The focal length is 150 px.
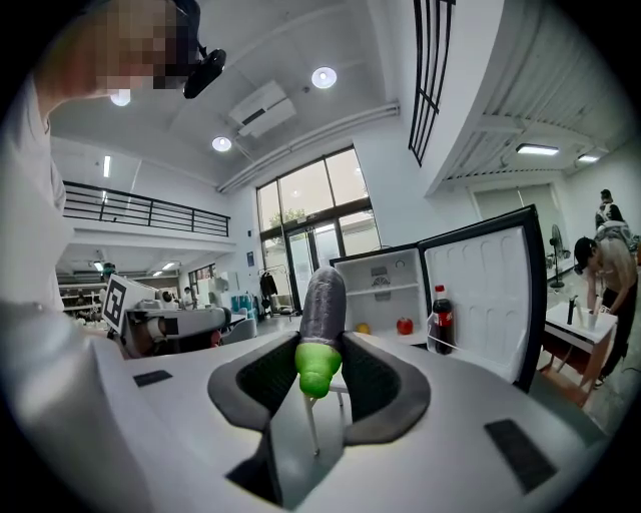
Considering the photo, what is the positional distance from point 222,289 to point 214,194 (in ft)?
10.566

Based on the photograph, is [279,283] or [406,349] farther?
[279,283]

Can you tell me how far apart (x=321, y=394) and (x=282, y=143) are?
5050mm

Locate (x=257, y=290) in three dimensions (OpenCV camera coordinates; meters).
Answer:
(-1.901, 1.032, 4.269)

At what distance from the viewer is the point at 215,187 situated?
4.429m

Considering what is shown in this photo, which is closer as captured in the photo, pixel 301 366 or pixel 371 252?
pixel 301 366

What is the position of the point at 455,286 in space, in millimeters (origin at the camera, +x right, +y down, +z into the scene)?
(419, 96, 379)

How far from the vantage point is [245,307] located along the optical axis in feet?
11.827

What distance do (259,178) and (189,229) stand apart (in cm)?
268.8

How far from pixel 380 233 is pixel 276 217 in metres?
3.025

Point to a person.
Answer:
(605, 277)

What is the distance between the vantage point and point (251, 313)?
3641 millimetres

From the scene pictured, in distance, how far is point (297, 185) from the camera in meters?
4.245

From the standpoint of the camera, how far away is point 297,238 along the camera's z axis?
425.0 centimetres

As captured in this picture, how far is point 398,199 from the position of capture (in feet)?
9.966

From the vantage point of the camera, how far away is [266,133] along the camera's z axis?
3.583 metres

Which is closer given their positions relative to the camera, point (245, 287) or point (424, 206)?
point (424, 206)

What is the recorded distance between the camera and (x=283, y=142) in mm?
3707
